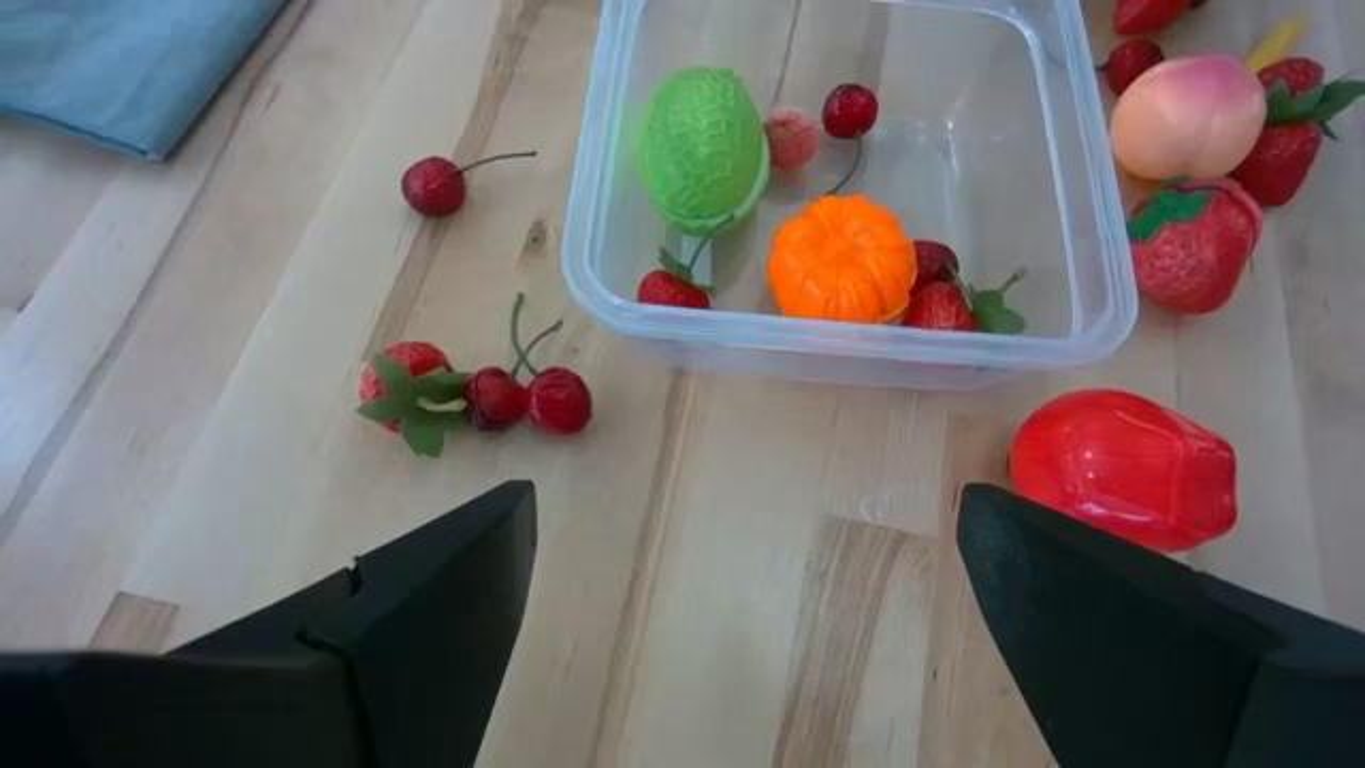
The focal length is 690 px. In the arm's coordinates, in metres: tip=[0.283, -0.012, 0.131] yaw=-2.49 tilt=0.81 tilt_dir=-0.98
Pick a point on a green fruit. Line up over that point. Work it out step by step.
Green fruit: at (700, 146)
Going straight down, the gripper lands at: (697, 625)
Offset right in the picture ~ -0.002 m
Offset up in the picture ~ 0.151 m
Picture right, in the arm's axes = (cos(yaw), sin(yaw)) = (cos(-2.49), sin(-2.49)) = (-0.795, -0.606)
Picture up, in the arm's axes = (-sin(yaw), cos(yaw)) = (0.606, -0.795)
Move = offset right * picture right + offset up * picture up = -0.002 * (-0.795, -0.606) + 0.151 * (0.606, -0.795) = (0.093, -0.119) m
New position = tip + move = (0.283, -0.012) + (0.093, -0.119) = (0.376, -0.131) m
Length of the move = sqrt(0.093**2 + (-0.119)**2) = 0.151 m
Lined up before moving (within 0.02 m)? 0.151 >= 0.02, so no
